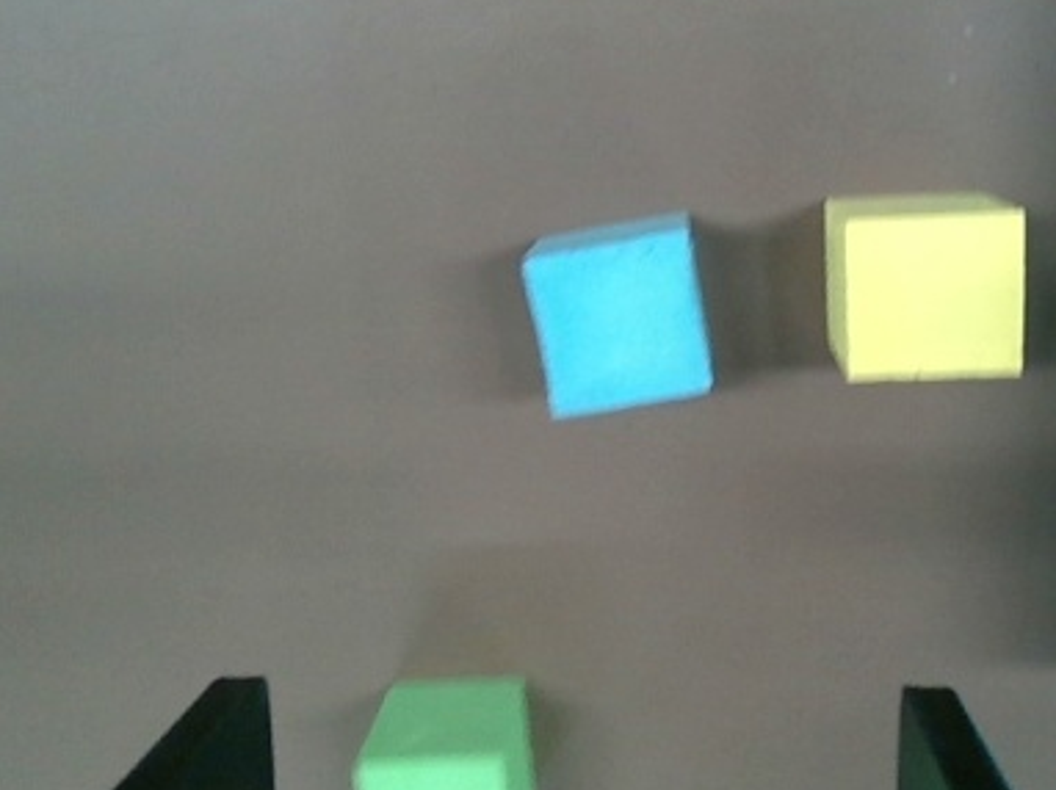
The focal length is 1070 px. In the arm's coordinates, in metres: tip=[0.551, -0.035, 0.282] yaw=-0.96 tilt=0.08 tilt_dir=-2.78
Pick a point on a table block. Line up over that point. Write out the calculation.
Table block: pixel (617, 307)
Going straight down, the gripper lands at: (642, 356)
Gap right in the image: about -0.009 m
Gap up in the image: about 0.019 m
Image right, in the arm's axes = (cos(yaw), sin(yaw)) = (cos(-0.96), sin(-0.96)) = (0.574, -0.819)
Image up, in the arm's axes = (-sin(yaw), cos(yaw)) = (0.819, 0.574)
Move = gap right * image right + gap up * image up = -0.009 * (0.574, -0.819) + 0.019 * (0.819, 0.574) = (0.010, 0.018) m
New position = tip + move = (0.551, -0.035) + (0.010, 0.018) = (0.561, -0.017) m
Distance to move = sqrt(0.010^2 + 0.018^2) = 0.021 m
Lined up already (within 0.02 m)? 0.021 >= 0.02, so no
